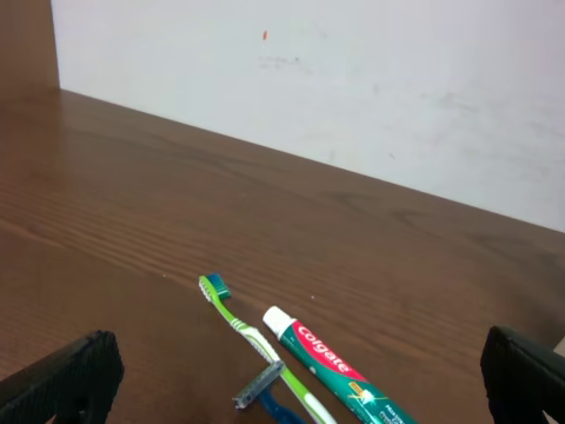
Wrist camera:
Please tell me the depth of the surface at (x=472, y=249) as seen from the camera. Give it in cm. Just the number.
48.7

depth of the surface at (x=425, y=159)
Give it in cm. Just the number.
58.1

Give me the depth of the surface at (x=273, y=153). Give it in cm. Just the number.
62.2

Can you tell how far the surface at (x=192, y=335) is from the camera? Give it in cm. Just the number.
29.8

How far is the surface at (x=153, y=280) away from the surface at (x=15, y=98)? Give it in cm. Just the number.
48.3

